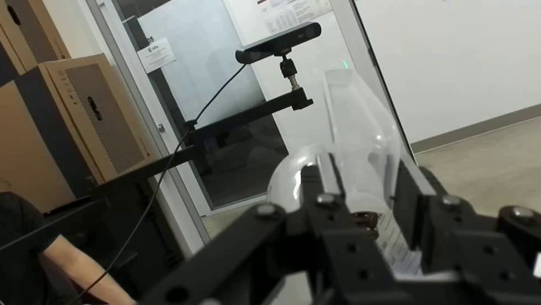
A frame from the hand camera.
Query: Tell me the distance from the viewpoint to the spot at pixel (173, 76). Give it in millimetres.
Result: 3542 millimetres
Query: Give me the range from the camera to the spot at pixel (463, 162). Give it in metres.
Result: 2.830 metres
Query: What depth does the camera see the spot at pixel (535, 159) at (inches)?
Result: 96.0 inches
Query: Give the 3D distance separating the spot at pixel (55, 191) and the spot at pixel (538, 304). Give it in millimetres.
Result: 2429 millimetres
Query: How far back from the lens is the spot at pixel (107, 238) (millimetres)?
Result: 2111 millimetres
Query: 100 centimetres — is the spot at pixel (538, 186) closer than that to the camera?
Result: Nope
